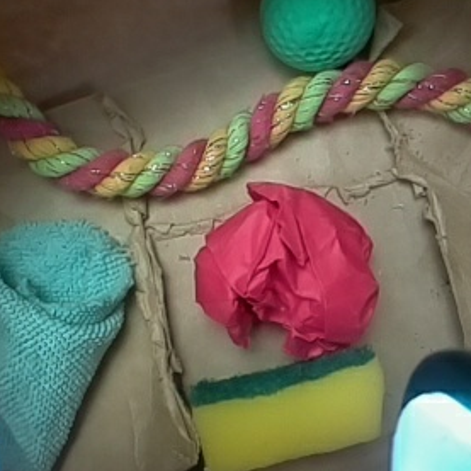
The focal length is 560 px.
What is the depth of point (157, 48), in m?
0.218
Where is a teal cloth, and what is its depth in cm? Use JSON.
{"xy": [21, 313], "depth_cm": 19.0}
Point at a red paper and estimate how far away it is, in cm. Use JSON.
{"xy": [286, 262], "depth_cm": 16.9}
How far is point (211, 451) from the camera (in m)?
0.173
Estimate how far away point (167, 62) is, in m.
0.220
